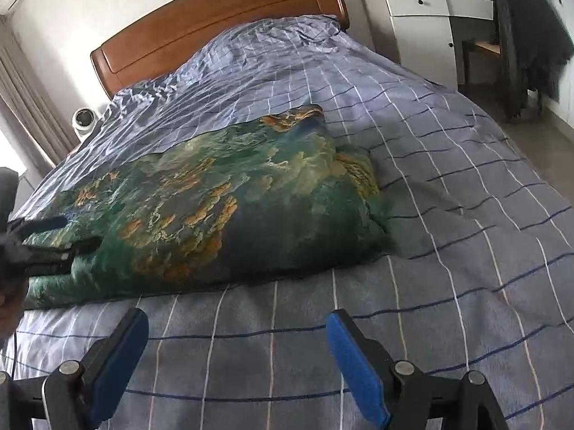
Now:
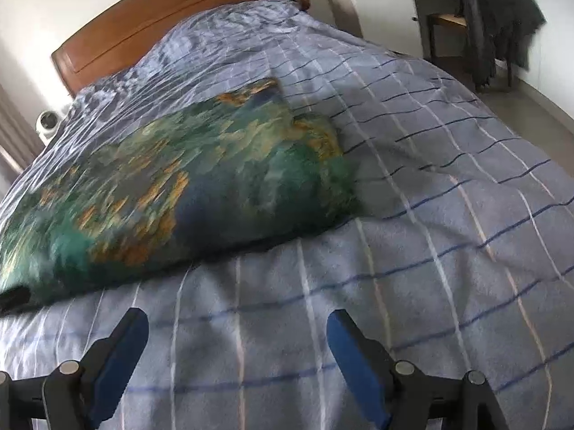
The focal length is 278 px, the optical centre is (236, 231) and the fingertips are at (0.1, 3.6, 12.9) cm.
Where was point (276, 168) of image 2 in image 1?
[320, 203]
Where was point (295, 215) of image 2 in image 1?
[333, 248]
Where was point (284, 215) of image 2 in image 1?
[323, 247]
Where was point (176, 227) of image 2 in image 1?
[221, 249]
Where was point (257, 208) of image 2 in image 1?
[299, 239]
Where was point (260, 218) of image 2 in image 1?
[301, 248]
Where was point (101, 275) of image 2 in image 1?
[140, 284]
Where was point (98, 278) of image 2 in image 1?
[136, 287]
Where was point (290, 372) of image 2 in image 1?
[315, 392]
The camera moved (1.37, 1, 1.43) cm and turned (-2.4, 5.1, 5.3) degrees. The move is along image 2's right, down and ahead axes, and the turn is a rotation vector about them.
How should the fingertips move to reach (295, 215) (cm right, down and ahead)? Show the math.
Match in image 1: (333, 248)
Lens distortion: too large to triangulate
Depth ≈ 19.7 cm
Right of the camera = (x - centre x) · depth / focal length = (295 - 236) · 19.7 / 278 = 4.2 cm
Down from the camera = (y - centre y) · depth / focal length = (215 - 231) · 19.7 / 278 = -1.1 cm
Offset = (right, down, depth) - fingertips = (4.2, -1.1, 19.7) - (0.1, 3.6, 12.9) = (4.1, -4.7, 6.8) cm
Between the fingers? no
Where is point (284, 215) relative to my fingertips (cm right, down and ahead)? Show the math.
Match in image 1: (323, 247)
Lens distortion: too large to triangulate
Depth ≈ 19.8 cm
Right of the camera = (x - centre x) · depth / focal length = (284 - 236) · 19.8 / 278 = 3.4 cm
Down from the camera = (y - centre y) · depth / focal length = (215 - 231) · 19.8 / 278 = -1.1 cm
Offset = (right, down, depth) - fingertips = (3.4, -1.1, 19.8) - (0.1, 3.6, 12.9) = (3.3, -4.7, 6.9) cm
Between the fingers? no
